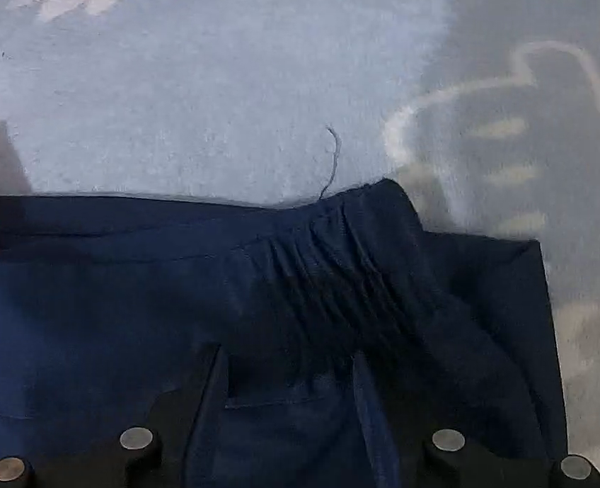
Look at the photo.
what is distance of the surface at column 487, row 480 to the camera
Looks like 6.4 centimeters.
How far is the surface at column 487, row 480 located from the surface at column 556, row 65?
Just about 13.5 centimeters.
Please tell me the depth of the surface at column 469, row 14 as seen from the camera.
The surface at column 469, row 14 sits about 13.5 centimeters away.
